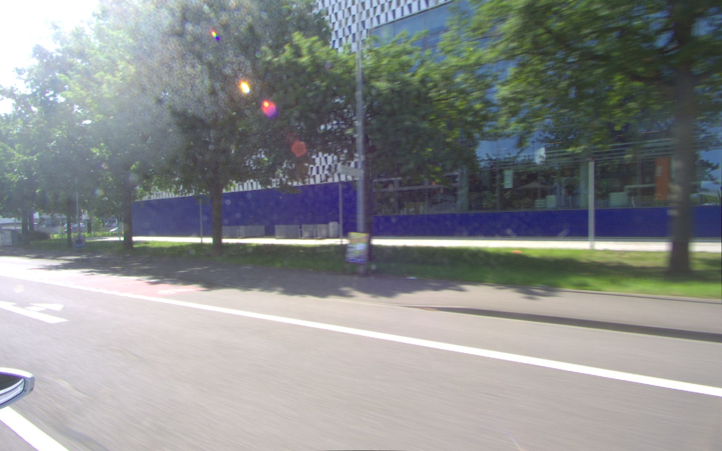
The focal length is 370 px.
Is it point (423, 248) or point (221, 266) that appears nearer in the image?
point (221, 266)

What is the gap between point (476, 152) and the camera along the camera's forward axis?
53.3 feet

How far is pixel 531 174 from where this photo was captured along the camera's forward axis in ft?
120

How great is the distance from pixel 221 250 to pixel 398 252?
9977 mm

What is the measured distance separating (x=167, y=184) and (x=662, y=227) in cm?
3591

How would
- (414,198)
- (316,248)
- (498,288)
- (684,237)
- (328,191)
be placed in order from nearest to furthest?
(498,288), (684,237), (316,248), (328,191), (414,198)

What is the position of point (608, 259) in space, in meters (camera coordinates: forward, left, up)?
(14.60, -9.79, -1.01)

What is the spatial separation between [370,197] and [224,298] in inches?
320

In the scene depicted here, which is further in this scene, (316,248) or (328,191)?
(328,191)

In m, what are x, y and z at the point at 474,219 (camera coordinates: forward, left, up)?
(26.92, -8.23, 0.93)

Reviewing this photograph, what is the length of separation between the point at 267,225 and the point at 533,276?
31.6m

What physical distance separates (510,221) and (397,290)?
1917cm

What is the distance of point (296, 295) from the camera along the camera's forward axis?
9157 mm

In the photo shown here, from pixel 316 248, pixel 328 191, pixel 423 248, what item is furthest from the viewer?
pixel 328 191

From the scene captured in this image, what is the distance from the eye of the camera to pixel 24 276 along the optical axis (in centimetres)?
1319

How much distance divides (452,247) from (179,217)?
129 ft

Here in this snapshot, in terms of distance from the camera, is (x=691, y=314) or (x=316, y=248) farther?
(x=316, y=248)

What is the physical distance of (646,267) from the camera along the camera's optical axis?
12.6m

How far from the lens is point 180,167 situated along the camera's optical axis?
62.5 feet

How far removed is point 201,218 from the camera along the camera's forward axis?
44.5 m

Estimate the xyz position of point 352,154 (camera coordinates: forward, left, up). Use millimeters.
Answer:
(18482, 448, 3761)

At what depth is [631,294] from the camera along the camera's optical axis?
7.61m

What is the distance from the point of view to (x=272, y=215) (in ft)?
125
